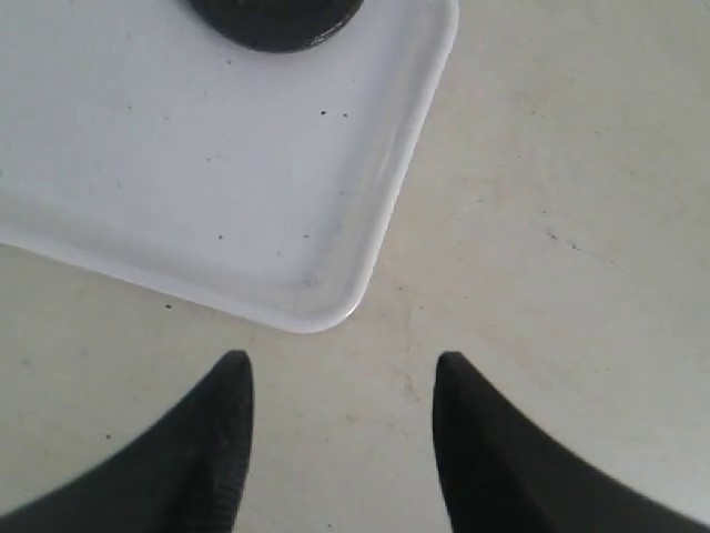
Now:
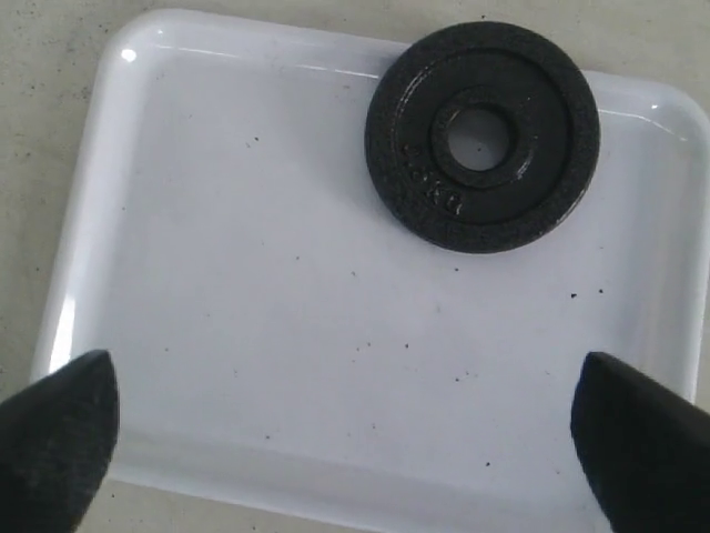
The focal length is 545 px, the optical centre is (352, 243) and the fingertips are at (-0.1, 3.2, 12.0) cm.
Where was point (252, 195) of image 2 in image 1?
out of view
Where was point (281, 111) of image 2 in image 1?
out of view
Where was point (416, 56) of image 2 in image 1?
out of view
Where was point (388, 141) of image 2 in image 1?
out of view
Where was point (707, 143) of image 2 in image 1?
[448, 13]
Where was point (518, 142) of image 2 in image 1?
out of view
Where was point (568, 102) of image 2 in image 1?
out of view
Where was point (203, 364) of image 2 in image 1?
out of view
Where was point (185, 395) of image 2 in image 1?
out of view
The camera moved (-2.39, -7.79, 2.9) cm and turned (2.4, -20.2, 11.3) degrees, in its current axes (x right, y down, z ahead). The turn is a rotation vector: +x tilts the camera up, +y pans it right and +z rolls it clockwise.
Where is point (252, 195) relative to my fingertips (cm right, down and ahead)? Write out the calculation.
Same point in image 1: out of view, so can't triangulate
Estimated depth ≈ 23.5 cm
Right of the camera = (x - centre x) * depth / focal length = (252 - 352) * 23.5 / 545 = -4.3 cm
Down from the camera = (y - centre y) * depth / focal length = (195 - 243) * 23.5 / 545 = -2.1 cm
Offset = (right, down, depth) - fingertips = (-4.3, -2.1, 23.5) - (-0.1, 3.2, 12.0) = (-4.2, -5.3, 11.5) cm
Is that point where the fingertips would close? no
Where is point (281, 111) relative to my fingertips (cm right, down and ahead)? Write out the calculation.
Same point in image 1: out of view, so can't triangulate
Estimated depth ≈ 23.9 cm
Right of the camera = (x - centre x) * depth / focal length = (281 - 352) * 23.9 / 545 = -3.1 cm
Down from the camera = (y - centre y) * depth / focal length = (111 - 243) * 23.9 / 545 = -5.8 cm
Offset = (right, down, depth) - fingertips = (-3.1, -5.8, 23.9) - (-0.1, 3.2, 12.0) = (-3.0, -9.0, 11.9) cm
Is that point where the fingertips would close? no
